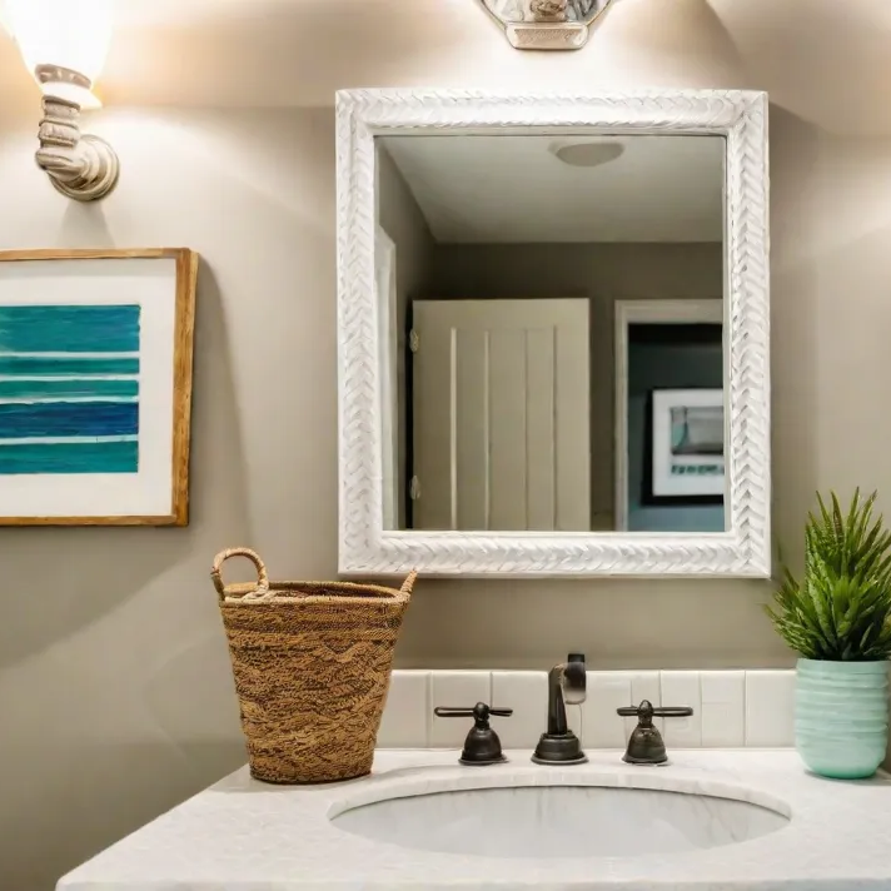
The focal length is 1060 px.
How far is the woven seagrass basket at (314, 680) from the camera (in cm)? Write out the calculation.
Edge pixels: (255, 550), (255, 778)
Real span: about 27.7 cm
Span in the image = 778 - 550 = 228 px
Depth = focal length * real span / span in the image = 1060 * 27.7 / 228 = 128.8 cm
